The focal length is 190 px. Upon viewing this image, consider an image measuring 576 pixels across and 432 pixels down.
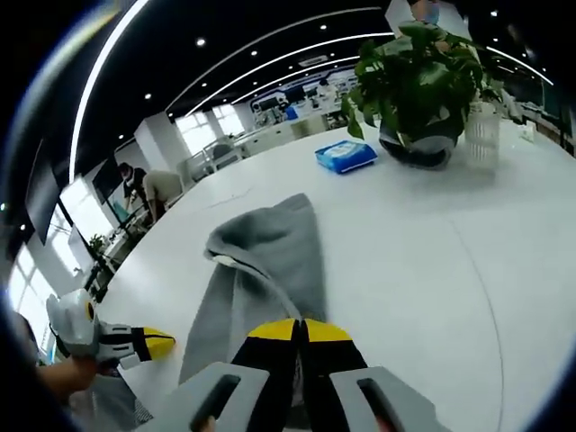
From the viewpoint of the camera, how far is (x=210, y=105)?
191.04 inches

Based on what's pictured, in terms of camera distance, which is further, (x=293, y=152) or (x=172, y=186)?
(x=172, y=186)

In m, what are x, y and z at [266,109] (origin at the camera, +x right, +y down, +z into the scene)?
(-0.897, -3.635, 4.826)

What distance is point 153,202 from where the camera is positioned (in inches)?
65.61

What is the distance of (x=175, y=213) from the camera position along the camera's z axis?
810 mm

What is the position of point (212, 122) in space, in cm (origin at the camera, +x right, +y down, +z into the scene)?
(-277.4, -355.6, 511.3)

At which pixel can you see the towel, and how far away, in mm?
[266,261], 240 mm

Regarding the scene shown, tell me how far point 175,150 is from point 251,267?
453.9cm

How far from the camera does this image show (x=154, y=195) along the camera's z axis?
1.634 meters

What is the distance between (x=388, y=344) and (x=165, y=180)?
2293 mm

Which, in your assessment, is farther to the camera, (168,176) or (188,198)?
(168,176)

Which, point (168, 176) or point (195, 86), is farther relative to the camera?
point (195, 86)

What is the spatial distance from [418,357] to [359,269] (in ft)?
0.391

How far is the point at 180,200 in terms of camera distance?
1051 mm

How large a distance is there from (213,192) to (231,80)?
5166mm

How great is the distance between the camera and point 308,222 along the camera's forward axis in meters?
0.292

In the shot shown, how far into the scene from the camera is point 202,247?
39.2 centimetres

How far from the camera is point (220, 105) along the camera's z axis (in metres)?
5.147
